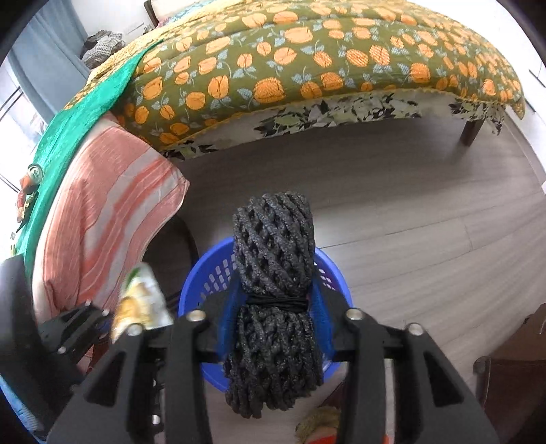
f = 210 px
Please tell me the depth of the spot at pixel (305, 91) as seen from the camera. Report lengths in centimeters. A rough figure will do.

30 centimeters

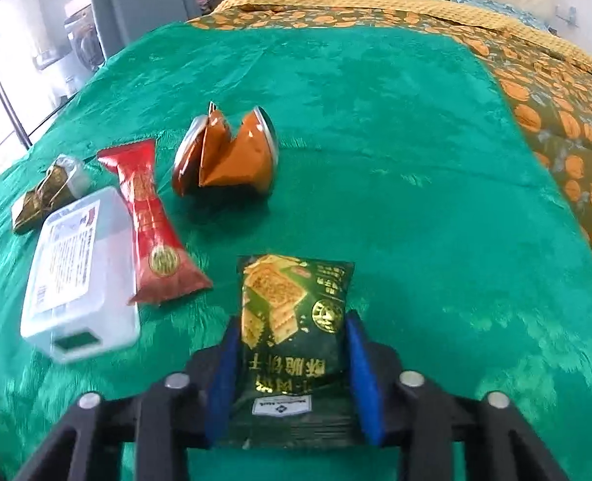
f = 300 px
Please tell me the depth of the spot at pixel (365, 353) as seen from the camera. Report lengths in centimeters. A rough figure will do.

9 centimeters

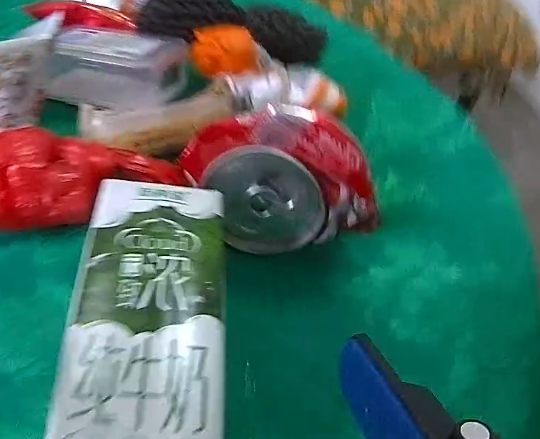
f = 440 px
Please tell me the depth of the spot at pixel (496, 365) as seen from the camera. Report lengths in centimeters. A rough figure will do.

21 centimeters

